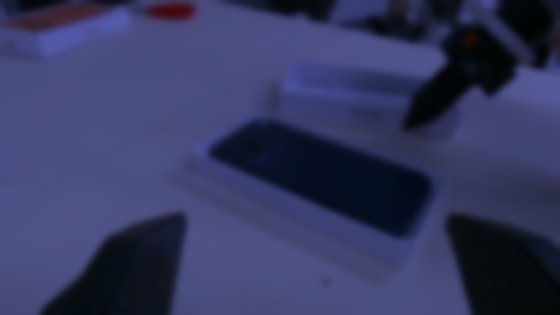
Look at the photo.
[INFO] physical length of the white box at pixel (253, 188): 6.7 inches
